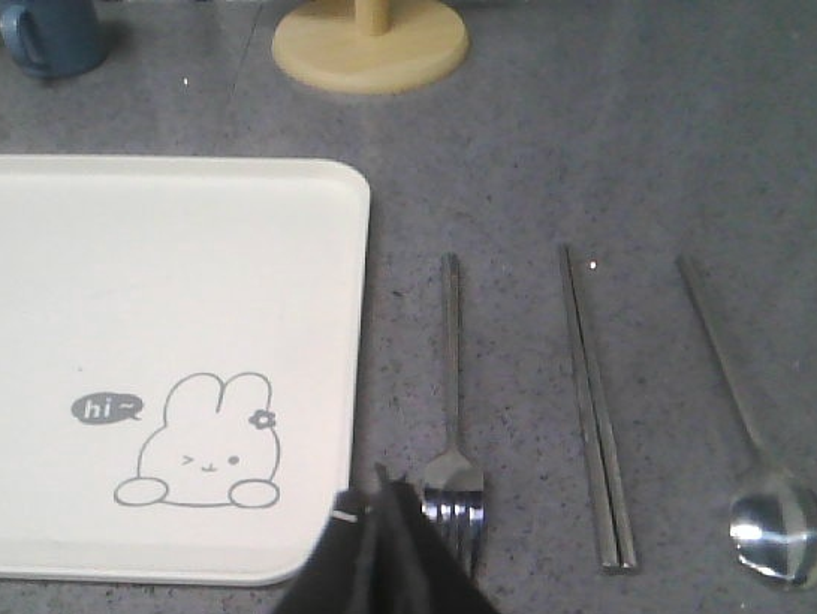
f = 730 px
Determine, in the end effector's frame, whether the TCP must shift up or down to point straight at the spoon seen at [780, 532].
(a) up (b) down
(b) down
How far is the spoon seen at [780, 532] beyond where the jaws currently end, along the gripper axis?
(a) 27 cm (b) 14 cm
(b) 14 cm
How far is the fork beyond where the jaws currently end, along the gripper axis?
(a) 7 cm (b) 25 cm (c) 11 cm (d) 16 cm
(d) 16 cm
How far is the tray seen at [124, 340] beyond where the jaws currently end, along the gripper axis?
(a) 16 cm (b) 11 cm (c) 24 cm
(c) 24 cm
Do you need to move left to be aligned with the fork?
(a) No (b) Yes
(a) No
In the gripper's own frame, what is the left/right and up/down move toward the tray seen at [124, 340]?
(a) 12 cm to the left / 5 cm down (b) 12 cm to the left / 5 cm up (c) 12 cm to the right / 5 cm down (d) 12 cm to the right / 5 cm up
(a) 12 cm to the left / 5 cm down
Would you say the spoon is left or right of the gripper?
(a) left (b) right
(b) right
